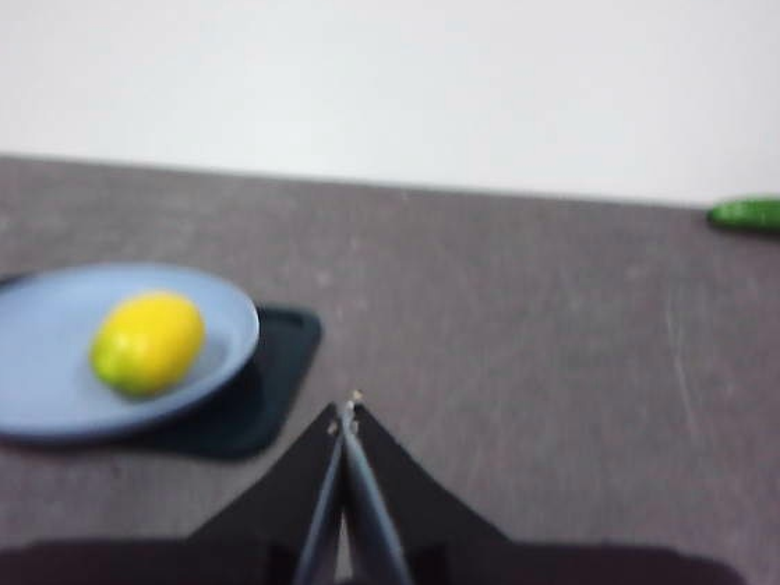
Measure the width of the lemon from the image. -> approximately 5.4 centimeters
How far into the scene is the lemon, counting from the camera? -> approximately 35.6 centimeters
